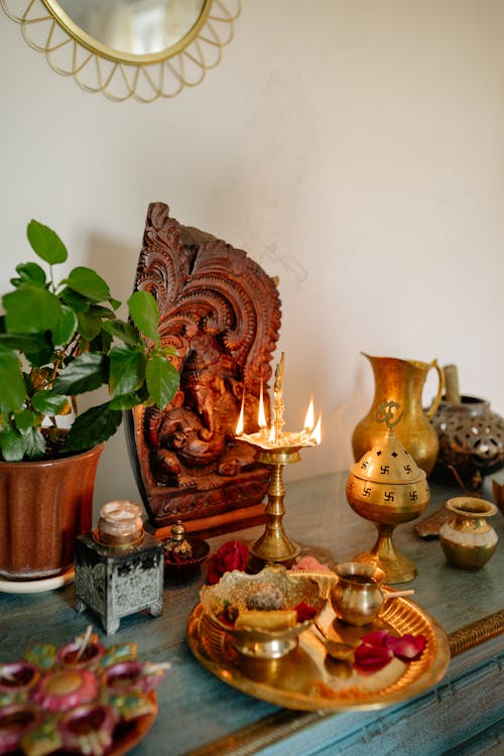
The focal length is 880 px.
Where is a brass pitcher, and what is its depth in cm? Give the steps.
Position in the image: (405, 409)
Edges: (398, 359), (427, 475)
Size in pixels = √((427 - 398)² + (475 - 359)²) = 120 px
Physical size ≈ 15.2 cm
Distance = focal length · physical size / size in pixels = 880 · 15.2 / 120 = 111.5 cm
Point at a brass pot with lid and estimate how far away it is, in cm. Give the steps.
Position in the image: (388, 497)
Edges: (384, 402), (390, 582)
Size in pixels = √((390 - 384)² + (582 - 402)²) = 180 px
Physical size ≈ 19.2 cm
Distance = focal length · physical size / size in pixels = 880 · 19.2 / 180 = 93.9 cm
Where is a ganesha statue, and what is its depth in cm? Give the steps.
Position in the image: (210, 378)
Edges: (204, 233), (204, 532)
Size in pixels = 532 - 233 = 299 px
Physical size ≈ 34.7 cm
Distance = focal length · physical size / size in pixels = 880 · 34.7 / 299 = 102.1 cm
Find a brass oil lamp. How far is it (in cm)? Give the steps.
Position in the image: (276, 458)
Edges: (272, 562), (282, 353)
Size in pixels = √((282 - 272)² + (562 - 353)²) = 209 px
Physical size ≈ 22.7 cm
Distance = focal length · physical size / size in pixels = 880 · 22.7 / 209 = 95.6 cm
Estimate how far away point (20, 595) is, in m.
0.880
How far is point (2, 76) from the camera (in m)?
0.966
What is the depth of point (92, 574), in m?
0.824
